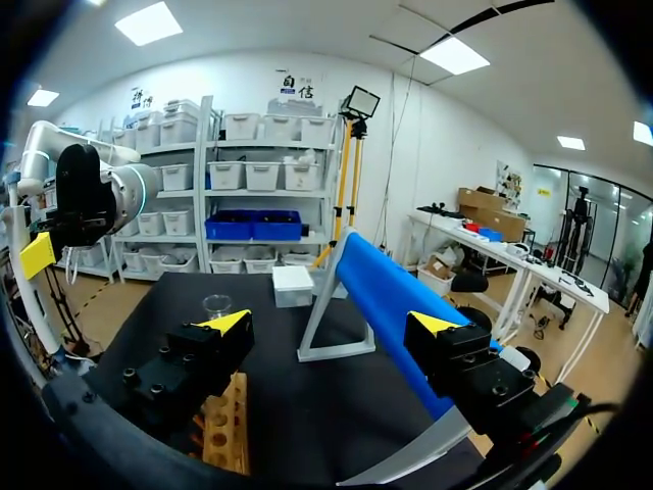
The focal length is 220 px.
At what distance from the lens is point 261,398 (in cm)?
27.9

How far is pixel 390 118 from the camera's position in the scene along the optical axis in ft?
7.54

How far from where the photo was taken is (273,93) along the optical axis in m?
1.90

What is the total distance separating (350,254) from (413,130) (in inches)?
109.03

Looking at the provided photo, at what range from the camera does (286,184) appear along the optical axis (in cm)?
170.7

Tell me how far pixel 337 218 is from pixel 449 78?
2414mm

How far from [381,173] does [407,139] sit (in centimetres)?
61.2

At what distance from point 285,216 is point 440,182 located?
2.19 metres

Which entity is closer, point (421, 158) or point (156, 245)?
point (156, 245)

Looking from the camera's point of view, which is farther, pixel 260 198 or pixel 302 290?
pixel 260 198

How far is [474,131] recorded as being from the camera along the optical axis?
8.677 ft

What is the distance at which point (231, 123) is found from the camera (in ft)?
4.75

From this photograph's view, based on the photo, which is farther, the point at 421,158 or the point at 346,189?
the point at 421,158

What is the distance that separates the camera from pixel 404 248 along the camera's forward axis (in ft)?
9.40

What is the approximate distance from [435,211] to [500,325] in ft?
4.42

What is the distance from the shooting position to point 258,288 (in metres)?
0.63

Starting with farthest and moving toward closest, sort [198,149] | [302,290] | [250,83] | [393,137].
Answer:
[393,137] > [250,83] > [198,149] > [302,290]

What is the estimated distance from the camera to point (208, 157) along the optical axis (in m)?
1.60

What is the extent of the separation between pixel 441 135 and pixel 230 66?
2891 millimetres

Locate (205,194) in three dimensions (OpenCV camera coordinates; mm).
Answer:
(-1058, -375, 1573)

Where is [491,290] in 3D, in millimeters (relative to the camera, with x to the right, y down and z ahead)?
(2101, 675, 2189)

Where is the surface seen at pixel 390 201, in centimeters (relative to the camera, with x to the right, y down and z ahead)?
(74.5, -46.8, 261.0)

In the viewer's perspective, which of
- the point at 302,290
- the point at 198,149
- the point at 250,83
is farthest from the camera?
the point at 250,83
